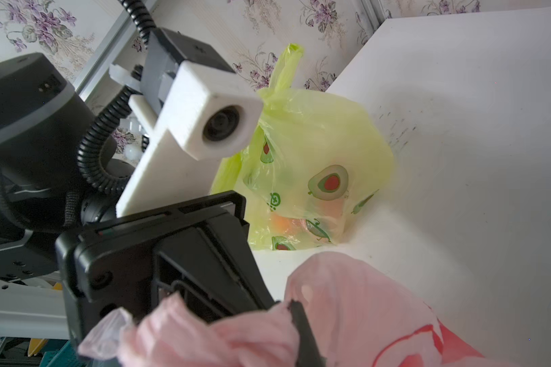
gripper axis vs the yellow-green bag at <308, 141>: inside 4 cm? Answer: yes
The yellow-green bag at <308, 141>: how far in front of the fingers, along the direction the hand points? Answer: 7.9 in
